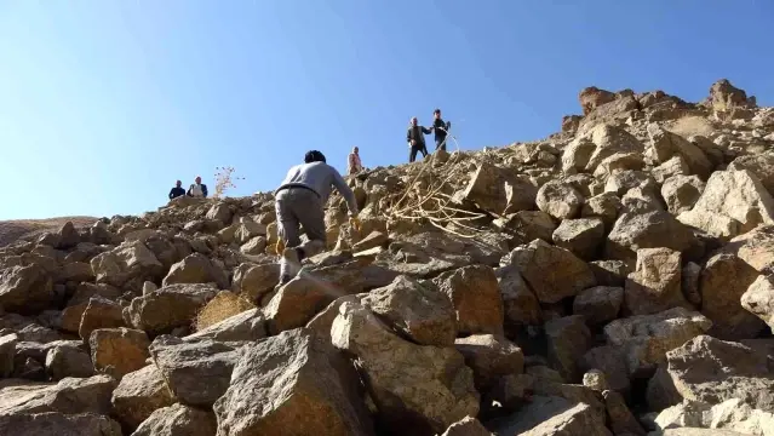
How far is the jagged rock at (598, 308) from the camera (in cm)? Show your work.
Edges: (572, 303), (622, 303)
Physical size ≈ 34.8 cm
Apparent size = 622 − 572 = 50 px
Focal length ≈ 620 px
Depth = focal length × physical size ÷ apparent size = 620 × 34.8 ÷ 50 = 431.5 cm
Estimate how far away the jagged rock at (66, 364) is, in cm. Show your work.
Edges: (45, 365), (93, 365)
Physical size ≈ 33.8 cm
Apparent size = 93 − 45 = 48 px
Depth = focal length × physical size ÷ apparent size = 620 × 33.8 ÷ 48 = 436.6 cm
